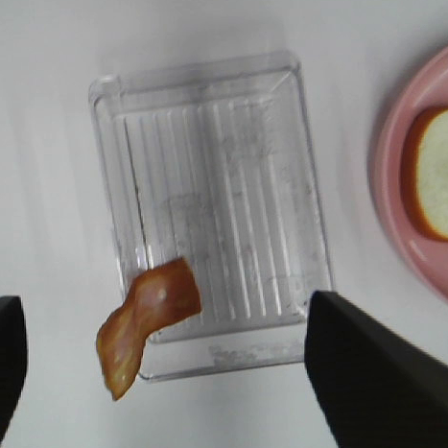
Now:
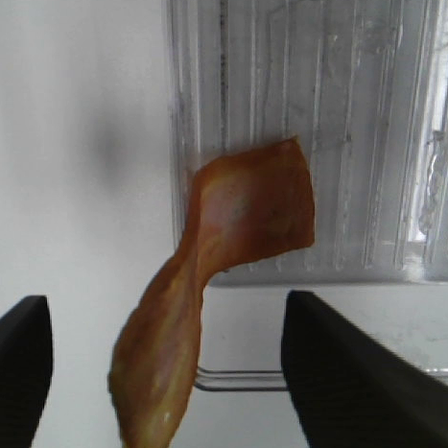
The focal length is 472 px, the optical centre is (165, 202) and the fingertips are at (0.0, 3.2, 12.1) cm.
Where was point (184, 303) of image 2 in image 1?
[128, 329]
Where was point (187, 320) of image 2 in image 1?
[131, 338]
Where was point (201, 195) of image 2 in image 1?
[139, 289]
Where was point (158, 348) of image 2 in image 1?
[116, 342]
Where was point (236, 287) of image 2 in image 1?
[167, 342]
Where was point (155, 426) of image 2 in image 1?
[118, 378]
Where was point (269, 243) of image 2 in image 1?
[179, 313]
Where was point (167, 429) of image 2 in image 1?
[124, 383]
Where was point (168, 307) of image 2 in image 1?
[119, 326]
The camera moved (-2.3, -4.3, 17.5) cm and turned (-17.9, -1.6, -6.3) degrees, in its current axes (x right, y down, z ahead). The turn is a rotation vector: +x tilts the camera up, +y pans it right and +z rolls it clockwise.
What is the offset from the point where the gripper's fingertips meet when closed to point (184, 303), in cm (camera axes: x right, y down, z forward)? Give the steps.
Same point in image 1: (128, 329)
Lens distortion: small
Corrected for the turn = (128, 329) rotated by (17.9, 1.6, 6.3) degrees = (137, 175)
Disparity in y = 175 - 303 = -128 px
Pixels from centre = 175 - 202 = -27 px
Depth = (focal length * move down - pixels from centre * move ahead) / disparity = (472 * (-4.3) - (-27) * 17.5) / (-128) = (-2029.6 - (-472.5)) / (-128) = -1557.1 / (-128) = 12.2 cm
Right of the camera = (x - centre x) * depth / focal length = (184 - 165) * 12.2 / 472 = 0.5 cm
Down from the camera = (y - centre y) * depth / focal length = (303 - 202) * 12.2 / 472 = 2.6 cm
From the fingertips = (right, down, depth) - fingertips = (0.5, 2.6, 12.2) - (0.0, 3.2, 12.1) = (0.5, -0.6, 0.1) cm
Between the fingers? yes
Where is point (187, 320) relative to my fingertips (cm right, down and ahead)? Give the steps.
Same point in image 1: (131, 338)
Lens distortion: small
Corrected for the turn = (131, 338) rotated by (17.9, 1.6, 6.3) degrees = (139, 184)
Disparity in y = 184 - 320 = -136 px
Pixels from centre = 184 - 202 = -18 px
Depth = (focal length * move down - pixels from centre * move ahead) / disparity = (472 * (-4.3) - (-18) * 17.5) / (-136) = (-2029.6 - (-315)) / (-136) = -1714.6 / (-136) = 12.6 cm
Right of the camera = (x - centre x) * depth / focal length = (187 - 165) * 12.6 / 472 = 0.6 cm
Down from the camera = (y - centre y) * depth / focal length = (320 - 202) * 12.6 / 472 = 3.1 cm
From the fingertips = (right, down, depth) - fingertips = (0.6, 3.1, 12.6) - (0.0, 3.2, 12.1) = (0.6, -0.1, 0.5) cm
Between the fingers? yes
